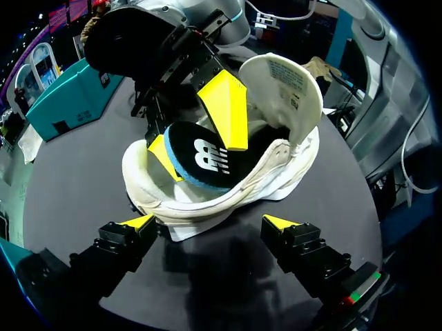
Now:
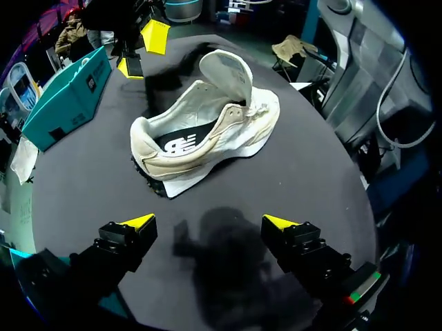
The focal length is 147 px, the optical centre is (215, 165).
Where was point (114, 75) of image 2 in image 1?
hidden
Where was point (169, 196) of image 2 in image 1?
[174, 240]
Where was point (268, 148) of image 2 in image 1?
[300, 190]
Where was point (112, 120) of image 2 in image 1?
[119, 125]
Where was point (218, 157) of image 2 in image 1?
[244, 204]
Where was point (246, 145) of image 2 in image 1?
[280, 189]
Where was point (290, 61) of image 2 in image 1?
hidden
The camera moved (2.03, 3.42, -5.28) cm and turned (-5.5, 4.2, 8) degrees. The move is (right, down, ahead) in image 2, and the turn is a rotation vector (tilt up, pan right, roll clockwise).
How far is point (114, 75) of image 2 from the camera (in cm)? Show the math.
Same point in image 1: hidden, so can't triangulate
Depth ≈ 40.4 cm
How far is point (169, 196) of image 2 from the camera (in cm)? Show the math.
Same point in image 1: (174, 240)
Lens distortion: too large to triangulate
Depth ≈ 21.0 cm
